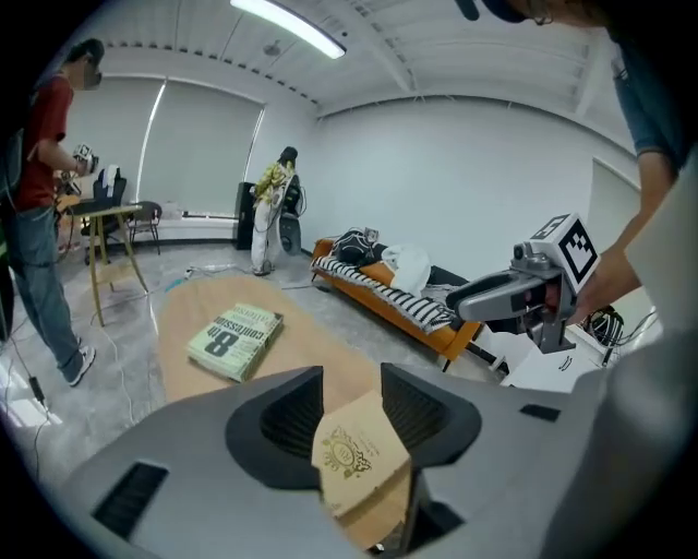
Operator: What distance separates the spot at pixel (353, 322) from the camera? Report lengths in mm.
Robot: The depth is 1461 millimetres.
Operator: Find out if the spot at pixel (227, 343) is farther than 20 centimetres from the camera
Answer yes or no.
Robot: yes
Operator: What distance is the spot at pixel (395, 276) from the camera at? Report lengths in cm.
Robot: The depth is 131.6 centimetres.
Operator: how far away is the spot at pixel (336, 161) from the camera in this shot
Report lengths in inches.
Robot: It's 90.0 inches away.
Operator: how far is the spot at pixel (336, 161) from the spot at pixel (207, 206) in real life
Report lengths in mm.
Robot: My estimate is 2227 millimetres.
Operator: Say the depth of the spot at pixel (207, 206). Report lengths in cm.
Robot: Close to 201.5 centimetres.
